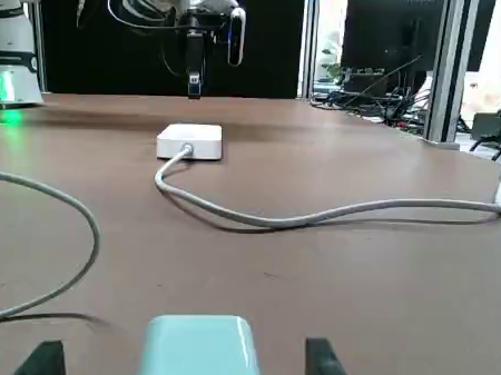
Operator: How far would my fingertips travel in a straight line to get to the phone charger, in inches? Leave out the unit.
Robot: 0.7
